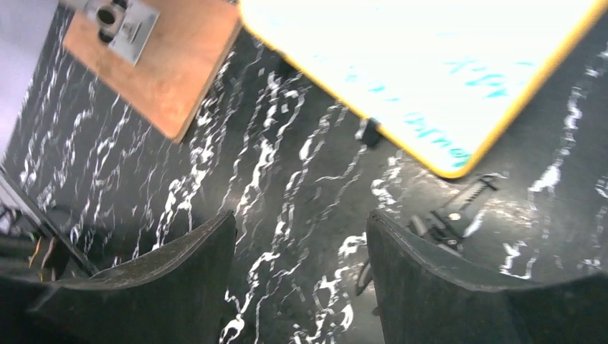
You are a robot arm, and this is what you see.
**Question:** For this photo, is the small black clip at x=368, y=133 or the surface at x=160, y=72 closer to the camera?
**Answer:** The small black clip at x=368, y=133

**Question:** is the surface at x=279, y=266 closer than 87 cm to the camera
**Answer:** Yes

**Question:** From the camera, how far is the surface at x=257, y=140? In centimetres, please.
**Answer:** 41.7 cm

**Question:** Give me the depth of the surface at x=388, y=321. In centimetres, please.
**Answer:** 11.0 cm

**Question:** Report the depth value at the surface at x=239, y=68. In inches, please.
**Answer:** 17.5 in

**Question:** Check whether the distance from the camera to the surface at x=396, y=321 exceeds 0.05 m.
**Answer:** Yes

